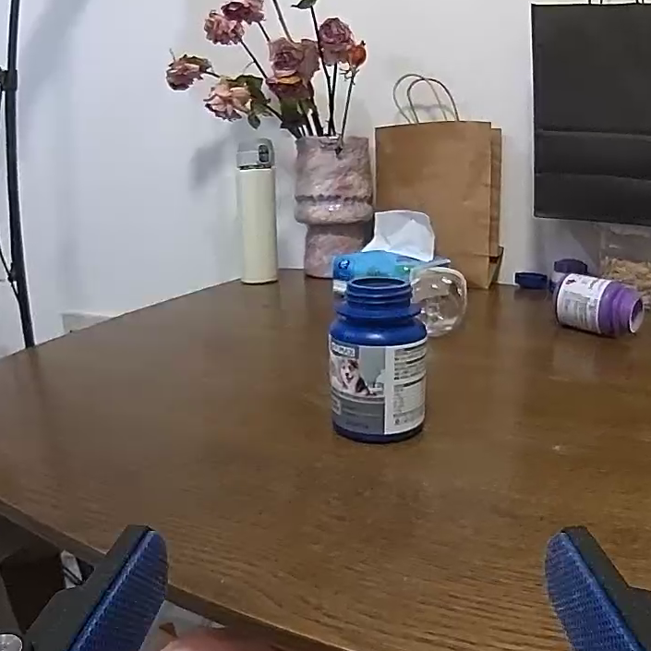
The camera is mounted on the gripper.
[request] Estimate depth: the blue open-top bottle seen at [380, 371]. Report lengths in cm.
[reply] It's 34 cm away.
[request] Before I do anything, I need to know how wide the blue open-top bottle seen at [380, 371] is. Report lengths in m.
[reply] Something like 0.06 m.
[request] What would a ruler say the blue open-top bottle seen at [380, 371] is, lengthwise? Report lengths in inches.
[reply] close to 4 in
